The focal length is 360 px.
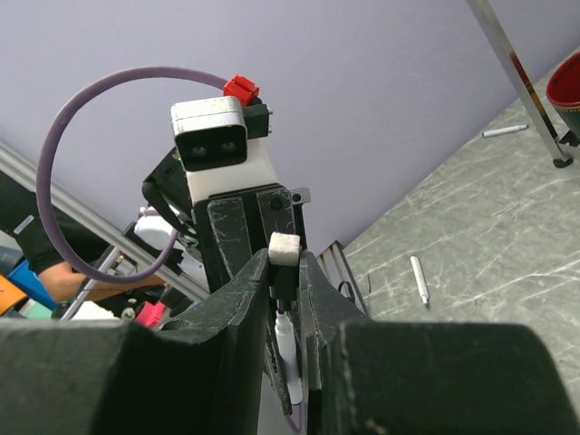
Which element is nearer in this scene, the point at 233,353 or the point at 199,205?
the point at 233,353

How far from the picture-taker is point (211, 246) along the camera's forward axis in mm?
227

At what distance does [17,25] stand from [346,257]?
0.72 metres

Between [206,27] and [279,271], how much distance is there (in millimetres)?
614

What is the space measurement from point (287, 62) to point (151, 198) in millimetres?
470

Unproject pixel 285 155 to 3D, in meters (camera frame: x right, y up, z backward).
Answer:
(-0.024, 0.123, -0.725)

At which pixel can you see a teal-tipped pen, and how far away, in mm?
[419, 282], 556 mm

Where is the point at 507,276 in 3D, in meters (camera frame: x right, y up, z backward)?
(0.272, -0.079, -0.456)

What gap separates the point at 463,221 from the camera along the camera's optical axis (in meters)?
0.58

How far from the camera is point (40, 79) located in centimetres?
62.3

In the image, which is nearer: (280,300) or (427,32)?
(280,300)

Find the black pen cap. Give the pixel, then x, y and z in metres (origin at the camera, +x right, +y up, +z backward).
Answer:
(285, 275), at (-0.004, -0.023, -0.140)

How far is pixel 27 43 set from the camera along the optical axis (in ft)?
1.96

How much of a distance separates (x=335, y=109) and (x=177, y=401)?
27.49 inches

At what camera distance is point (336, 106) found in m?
0.70

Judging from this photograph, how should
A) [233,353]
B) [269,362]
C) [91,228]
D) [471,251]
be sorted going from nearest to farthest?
[233,353] < [269,362] < [471,251] < [91,228]

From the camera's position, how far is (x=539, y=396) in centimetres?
3.0

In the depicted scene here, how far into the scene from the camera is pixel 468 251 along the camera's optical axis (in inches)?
20.85

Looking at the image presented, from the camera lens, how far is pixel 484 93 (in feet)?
2.34
